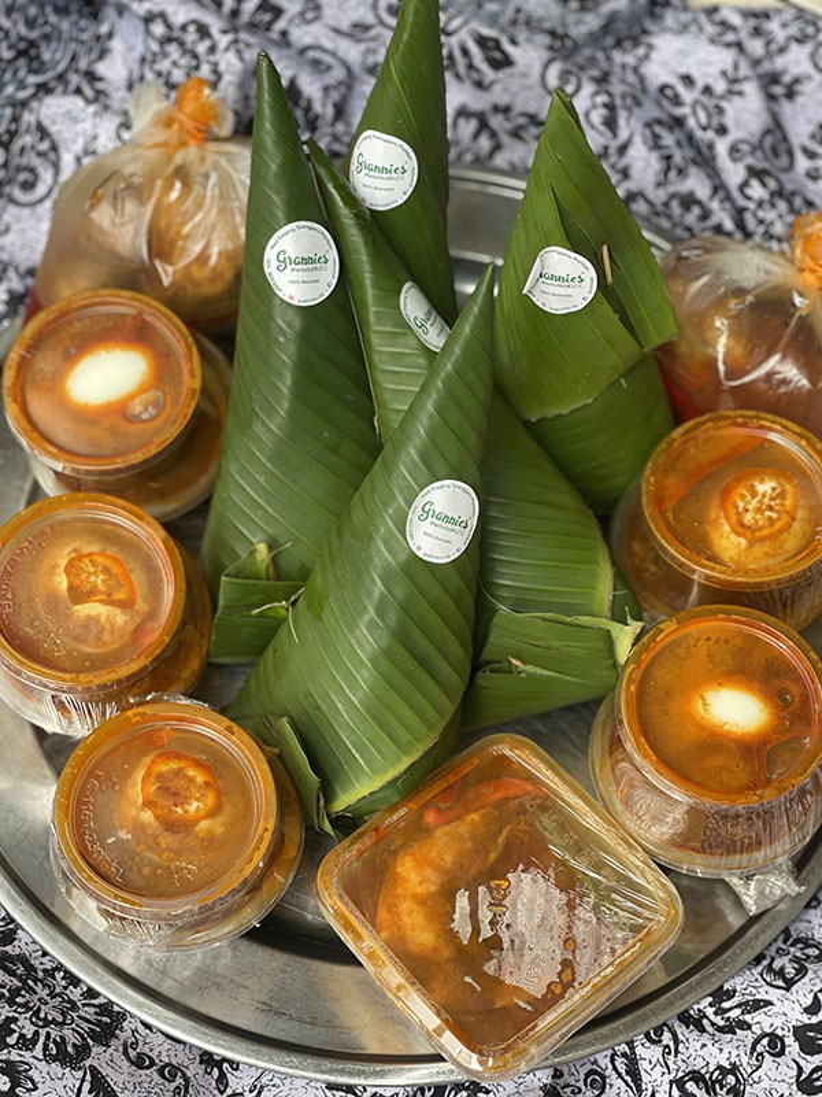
**Question:** How much distance separates the camera from the banana leaf wrapped parcel at (x=515, y=502)? [mm]
**Answer:** 868mm.

**Question:** Camera distance of pixel (x=698, y=885)? [mm]
**Answer:** 876mm.

**Question:** How much distance separates the camera from the plastic bag of food at (x=158, y=211)? [mm]
**Answer:** 948mm.

**Question:** Please tell me the depth of the round plastic container at (x=173, y=827) as seen from the camera. [mm]
**Answer:** 810mm.

**Question:** Range to the green banana leaf at (x=387, y=597)? [mm]
**Answer:** 819mm.

